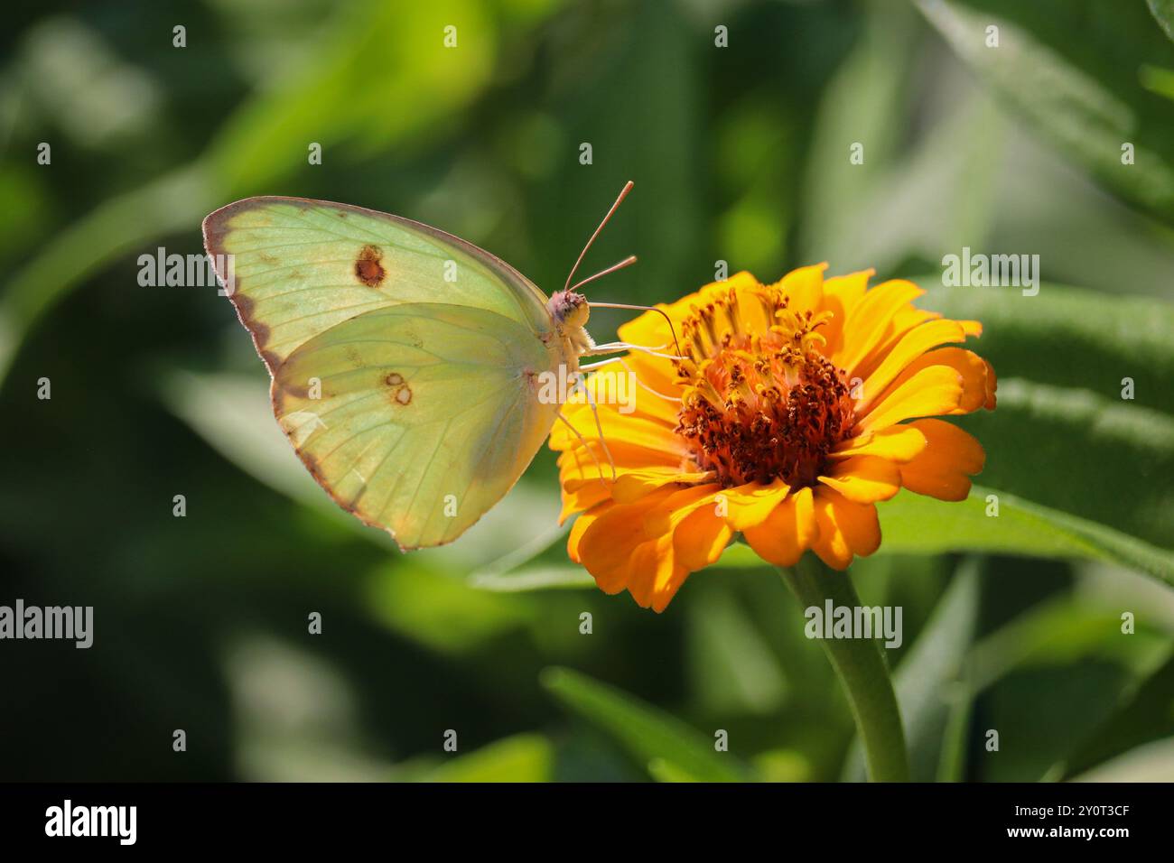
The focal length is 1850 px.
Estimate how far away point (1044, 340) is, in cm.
16.2
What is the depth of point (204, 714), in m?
0.230
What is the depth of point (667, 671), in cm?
21.6
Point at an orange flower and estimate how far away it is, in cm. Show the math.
Position in the image: (766, 426)
Edge pixels: (564, 507), (981, 331)
Size in the image = √((981 − 564)² + (507 − 331)²) = 453 px
Physical size ≈ 3.8 cm
Distance from the camera = focal length × physical size ÷ size in the image = 1850 × 3.8 ÷ 453 = 15.5 cm
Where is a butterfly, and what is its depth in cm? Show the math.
Position in the image: (400, 355)
Edge pixels: (210, 214), (601, 475)
Size in the image = √((601 − 210)² + (475 − 214)²) = 470 px
Physical size ≈ 4.5 cm
Distance from the camera = focal length × physical size ÷ size in the image = 1850 × 4.5 ÷ 470 = 17.7 cm
